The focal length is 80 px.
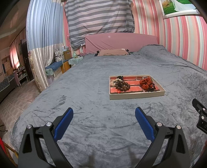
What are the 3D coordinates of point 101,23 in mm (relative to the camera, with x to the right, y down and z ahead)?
(-47, -1539, 1581)

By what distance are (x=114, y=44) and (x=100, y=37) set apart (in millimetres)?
386

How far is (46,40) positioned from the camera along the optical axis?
1.310 metres

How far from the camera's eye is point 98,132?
247 mm

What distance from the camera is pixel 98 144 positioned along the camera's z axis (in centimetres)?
20.5

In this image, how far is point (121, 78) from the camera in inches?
21.44

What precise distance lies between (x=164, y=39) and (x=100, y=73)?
1919 millimetres

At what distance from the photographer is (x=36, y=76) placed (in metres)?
1.035

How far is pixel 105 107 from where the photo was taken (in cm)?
35.5

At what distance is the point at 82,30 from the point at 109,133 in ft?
7.333

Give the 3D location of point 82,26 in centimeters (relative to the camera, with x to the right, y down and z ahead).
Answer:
(-55.8, -152.6, 161.3)

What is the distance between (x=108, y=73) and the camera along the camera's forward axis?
28.51 inches

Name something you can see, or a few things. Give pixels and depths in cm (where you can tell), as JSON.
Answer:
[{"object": "shallow beige tray", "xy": [137, 95], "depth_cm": 37.6}, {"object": "grey plush blanket", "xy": [90, 80], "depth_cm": 62.6}, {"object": "tiled floor", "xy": [17, 95]}, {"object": "brown bead bracelet", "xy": [123, 87]}, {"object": "pink headboard", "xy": [120, 41], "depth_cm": 175.8}, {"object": "red scrunchie", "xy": [145, 82], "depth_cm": 44.5}]

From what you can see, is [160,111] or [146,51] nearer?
[160,111]

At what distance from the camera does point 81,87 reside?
53.0 centimetres

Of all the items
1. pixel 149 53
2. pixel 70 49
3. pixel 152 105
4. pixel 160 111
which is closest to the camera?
pixel 160 111

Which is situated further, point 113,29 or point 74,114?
point 113,29

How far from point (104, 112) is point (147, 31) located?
93.60 inches
